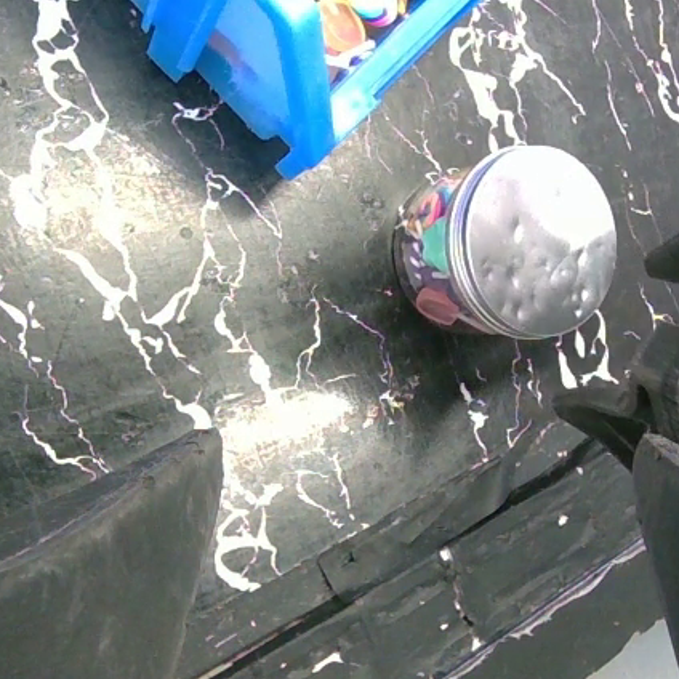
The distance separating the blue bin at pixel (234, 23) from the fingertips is 0.161 metres.
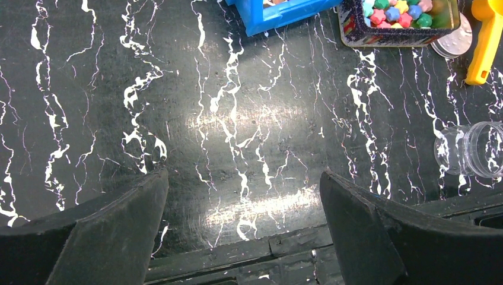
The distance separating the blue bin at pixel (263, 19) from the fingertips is 0.232 metres.
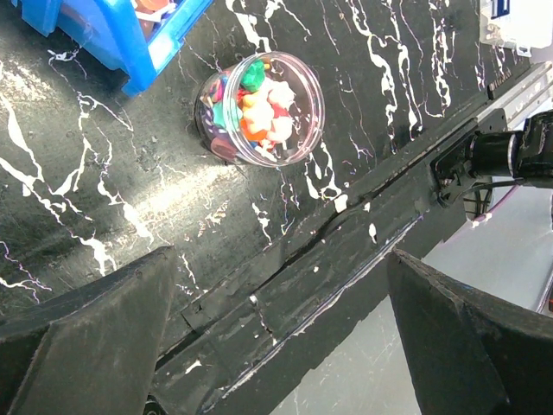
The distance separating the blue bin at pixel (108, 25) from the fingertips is 0.134 metres.
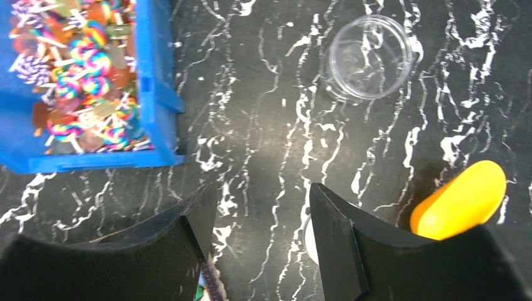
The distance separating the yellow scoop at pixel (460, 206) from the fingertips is 0.269 metres.
